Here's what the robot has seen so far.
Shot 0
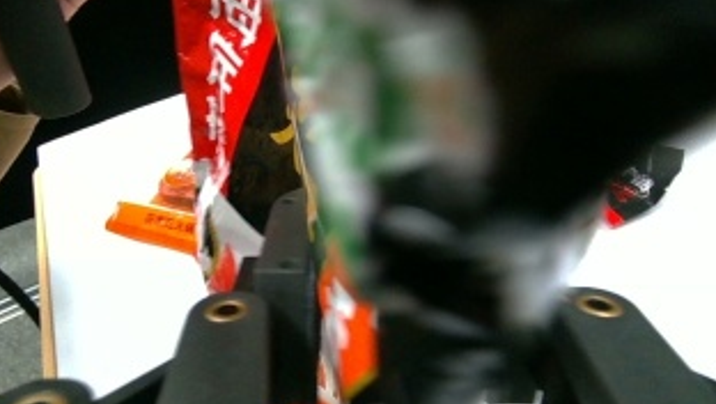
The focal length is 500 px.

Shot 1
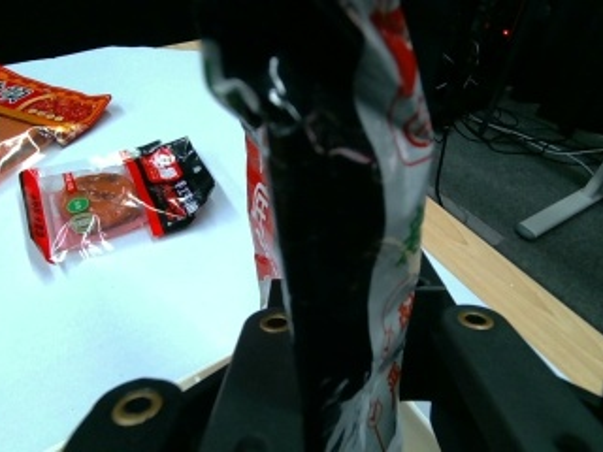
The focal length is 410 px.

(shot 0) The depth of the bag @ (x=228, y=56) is 140 mm.
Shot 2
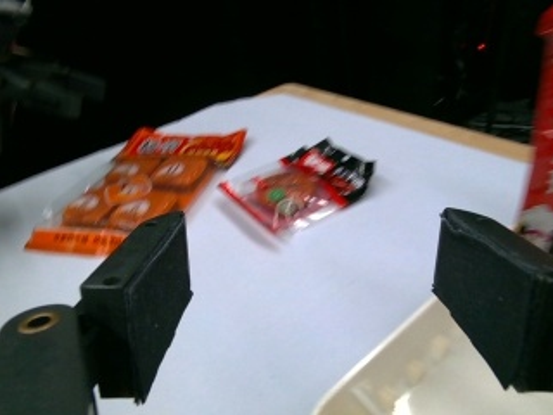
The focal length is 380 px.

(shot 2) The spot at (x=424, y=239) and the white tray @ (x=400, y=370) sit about 149 mm from each other.
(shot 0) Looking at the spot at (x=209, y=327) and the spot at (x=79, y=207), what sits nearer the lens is the spot at (x=209, y=327).
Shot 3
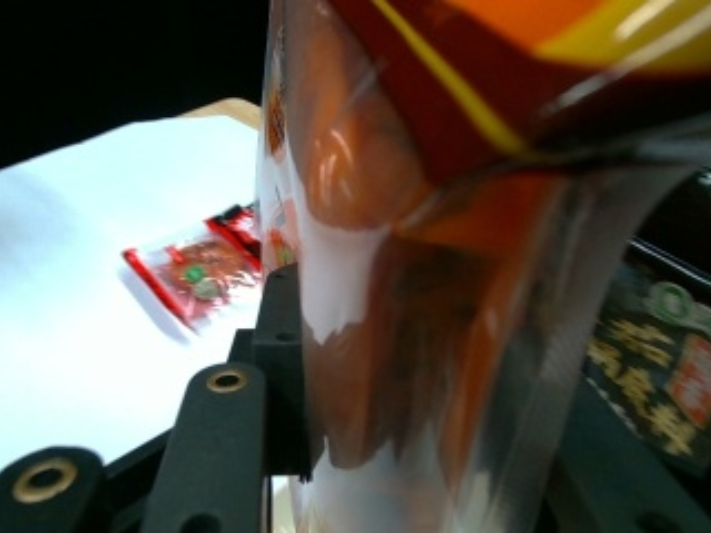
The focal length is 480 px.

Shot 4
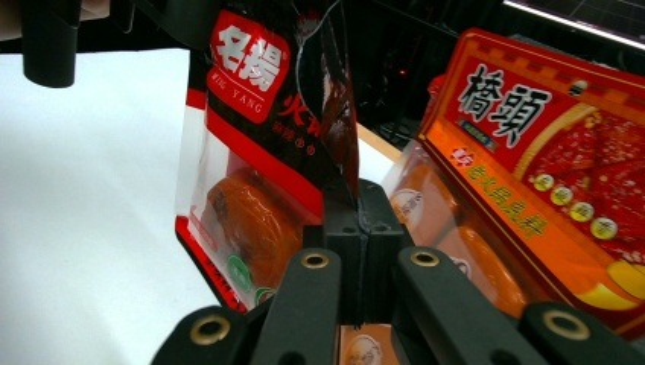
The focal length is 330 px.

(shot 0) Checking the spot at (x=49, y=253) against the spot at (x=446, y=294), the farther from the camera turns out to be the spot at (x=49, y=253).
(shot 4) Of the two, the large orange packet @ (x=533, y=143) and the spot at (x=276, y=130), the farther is the large orange packet @ (x=533, y=143).
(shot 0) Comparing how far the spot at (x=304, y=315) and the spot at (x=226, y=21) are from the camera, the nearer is the spot at (x=304, y=315).
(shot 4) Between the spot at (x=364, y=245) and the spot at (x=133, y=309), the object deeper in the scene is the spot at (x=133, y=309).
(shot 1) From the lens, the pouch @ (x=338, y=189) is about 45 mm away.
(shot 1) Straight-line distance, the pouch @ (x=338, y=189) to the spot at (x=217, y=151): 409 mm.
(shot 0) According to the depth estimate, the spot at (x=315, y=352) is 76 mm from the camera.
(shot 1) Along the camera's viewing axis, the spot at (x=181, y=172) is 392 mm out.
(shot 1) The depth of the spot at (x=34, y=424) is 243 mm.
